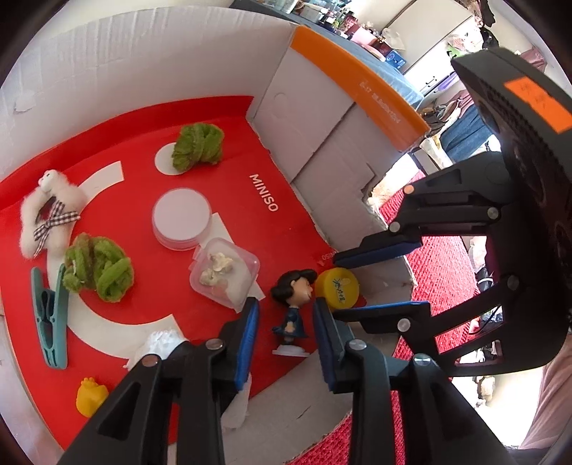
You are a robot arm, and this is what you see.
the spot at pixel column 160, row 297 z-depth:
5 inches
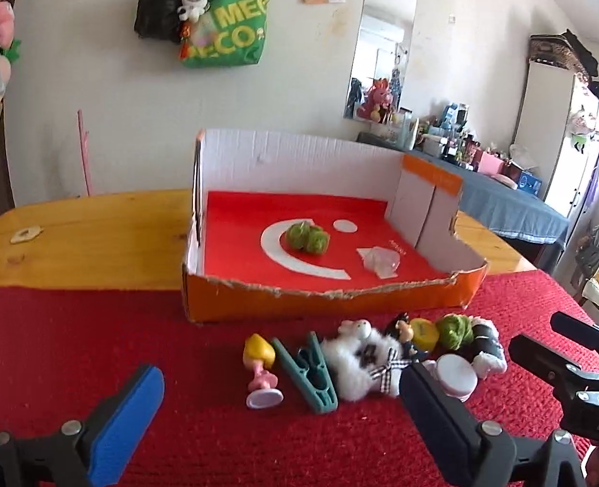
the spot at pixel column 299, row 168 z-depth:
15 inches
